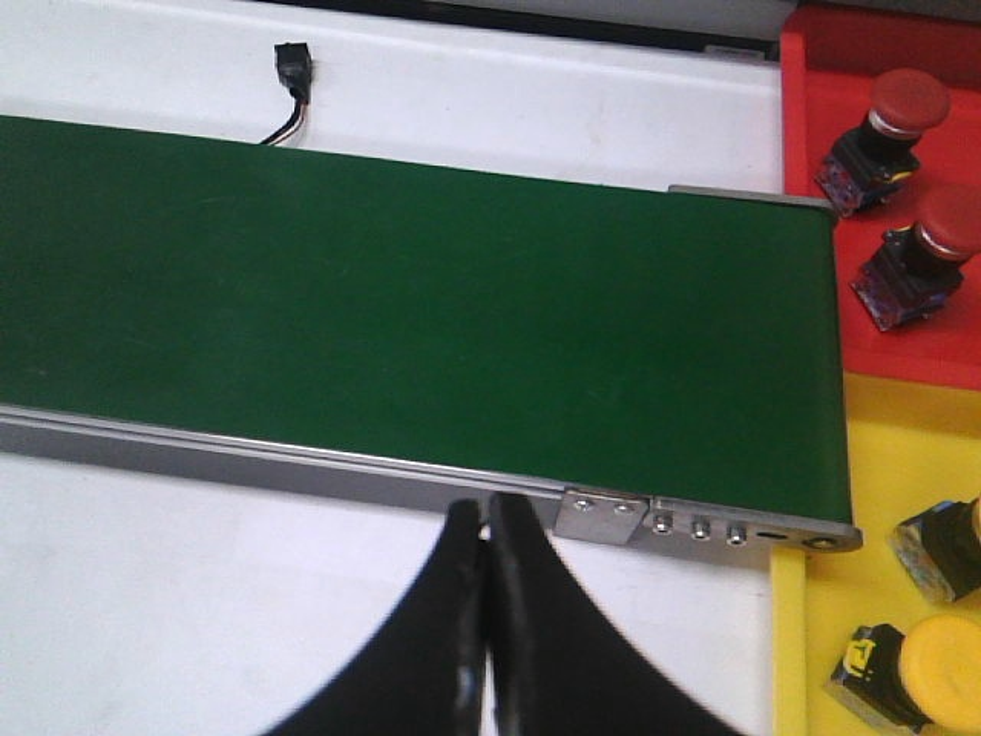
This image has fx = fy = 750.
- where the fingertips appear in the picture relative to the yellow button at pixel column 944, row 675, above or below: above
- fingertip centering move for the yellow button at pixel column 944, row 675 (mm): 151 to the right, then 121 down
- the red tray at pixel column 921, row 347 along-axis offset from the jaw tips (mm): 272
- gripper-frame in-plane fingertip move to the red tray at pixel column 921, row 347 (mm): 220 to the right, then 65 down
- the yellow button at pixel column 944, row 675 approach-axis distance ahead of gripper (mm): 104
